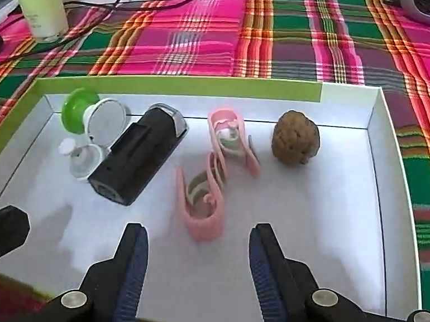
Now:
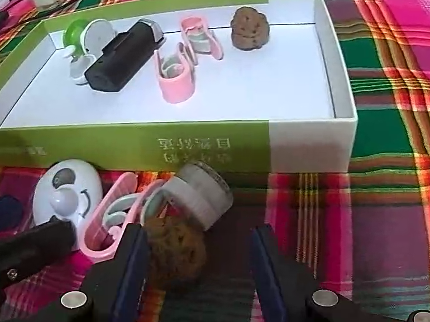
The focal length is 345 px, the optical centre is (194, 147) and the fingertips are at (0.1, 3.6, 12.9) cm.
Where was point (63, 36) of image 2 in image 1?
[63, 106]
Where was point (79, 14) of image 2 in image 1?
[83, 81]
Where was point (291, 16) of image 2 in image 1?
[342, 118]
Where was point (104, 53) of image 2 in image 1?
[113, 152]
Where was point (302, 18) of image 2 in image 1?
[355, 121]
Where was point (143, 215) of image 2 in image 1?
out of view
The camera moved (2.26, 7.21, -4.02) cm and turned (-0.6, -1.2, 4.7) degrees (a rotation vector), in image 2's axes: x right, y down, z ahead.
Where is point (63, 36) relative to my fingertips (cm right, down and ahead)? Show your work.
Match in image 1: (63, 106)
Lens distortion: too large to triangulate
Estimated depth: about 25.6 cm
Right of the camera: about -10.7 cm
Down from the camera: about -9.1 cm
From the fingertips = (right, down, depth) - fingertips = (-10.7, -9.1, 25.6) - (0.1, 3.6, 12.9) = (-10.8, -12.7, 12.7) cm
Would closing now pinch that exact spot? no
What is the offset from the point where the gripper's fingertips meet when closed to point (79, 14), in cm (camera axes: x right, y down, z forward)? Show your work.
Match in image 1: (83, 81)
Lens distortion: too large to triangulate
Estimated depth: about 26.9 cm
Right of the camera: about -10.0 cm
Down from the camera: about -11.5 cm
From the fingertips = (right, down, depth) - fingertips = (-10.0, -11.5, 26.9) - (0.1, 3.6, 12.9) = (-10.1, -15.1, 14.0) cm
Would closing now pinch that exact spot? no
